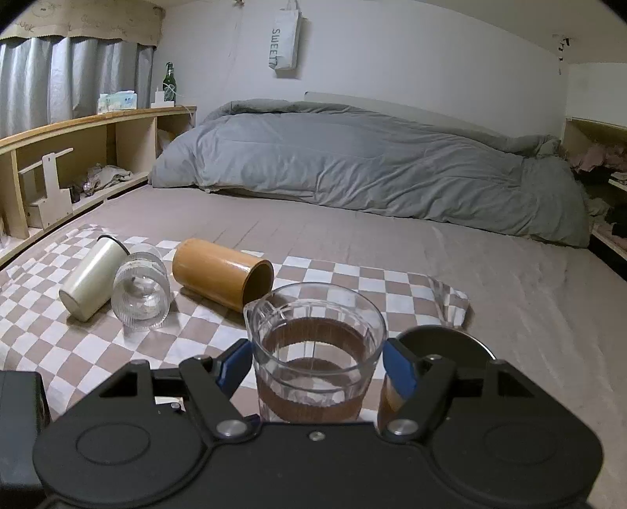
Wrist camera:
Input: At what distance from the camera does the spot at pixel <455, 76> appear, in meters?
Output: 1.039 meters
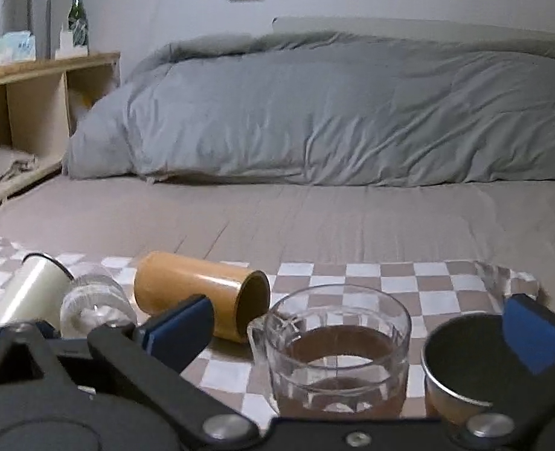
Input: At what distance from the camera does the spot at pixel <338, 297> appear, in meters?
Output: 0.246 meters
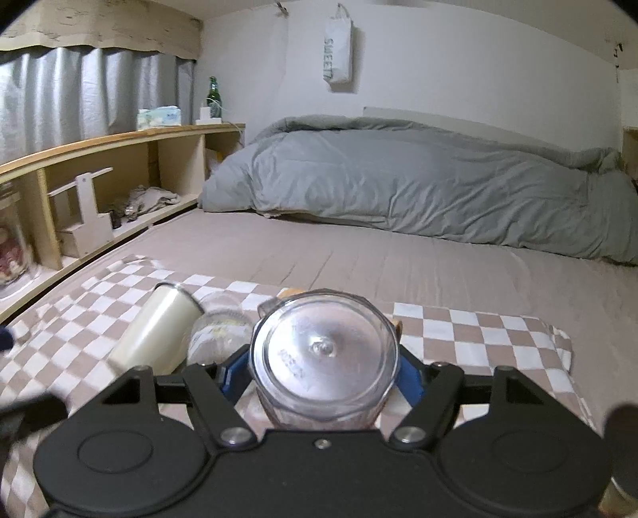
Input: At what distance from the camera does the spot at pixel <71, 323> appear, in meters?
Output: 0.323 meters
